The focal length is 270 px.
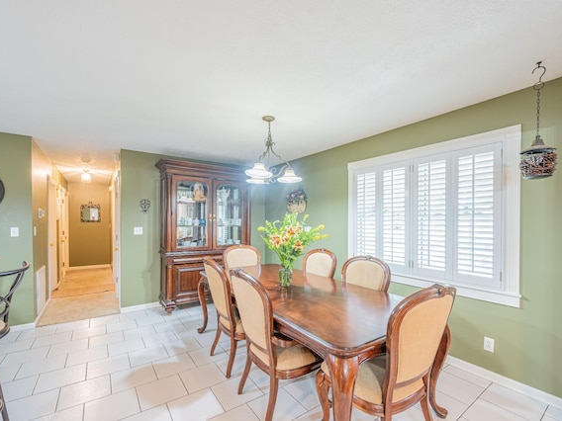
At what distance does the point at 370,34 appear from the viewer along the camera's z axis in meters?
1.48

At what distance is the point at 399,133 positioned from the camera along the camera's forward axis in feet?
9.73

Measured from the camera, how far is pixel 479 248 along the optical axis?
7.41ft

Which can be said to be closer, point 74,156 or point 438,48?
point 438,48

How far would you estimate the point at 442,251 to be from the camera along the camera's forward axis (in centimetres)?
252

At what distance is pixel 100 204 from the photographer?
7687 millimetres

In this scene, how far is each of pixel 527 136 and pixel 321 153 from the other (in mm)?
2483

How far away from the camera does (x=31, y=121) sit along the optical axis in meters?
2.93

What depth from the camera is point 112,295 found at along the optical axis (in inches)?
194

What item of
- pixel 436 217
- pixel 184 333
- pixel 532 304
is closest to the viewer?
pixel 532 304

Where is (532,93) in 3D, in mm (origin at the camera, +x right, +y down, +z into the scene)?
(1964, -913, 2002)

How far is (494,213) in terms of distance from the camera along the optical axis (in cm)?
217

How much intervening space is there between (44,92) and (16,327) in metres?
2.91

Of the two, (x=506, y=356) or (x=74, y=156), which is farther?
(x=74, y=156)

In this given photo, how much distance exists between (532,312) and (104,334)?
4.27m

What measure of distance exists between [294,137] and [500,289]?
2.62 meters

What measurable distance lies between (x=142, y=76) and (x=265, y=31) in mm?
1041

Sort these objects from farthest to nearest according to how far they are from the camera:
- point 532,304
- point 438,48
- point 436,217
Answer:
1. point 436,217
2. point 532,304
3. point 438,48

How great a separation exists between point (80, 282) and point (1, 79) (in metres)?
5.06

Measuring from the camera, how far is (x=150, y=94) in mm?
2282

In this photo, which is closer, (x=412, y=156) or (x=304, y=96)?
(x=304, y=96)

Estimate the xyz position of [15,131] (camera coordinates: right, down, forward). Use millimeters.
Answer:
(-3100, -923, 3324)

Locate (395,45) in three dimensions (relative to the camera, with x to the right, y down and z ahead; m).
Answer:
(0.69, -0.98, 1.58)
